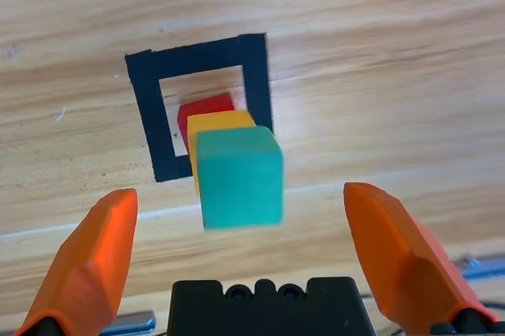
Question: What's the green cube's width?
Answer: 3.9 cm.

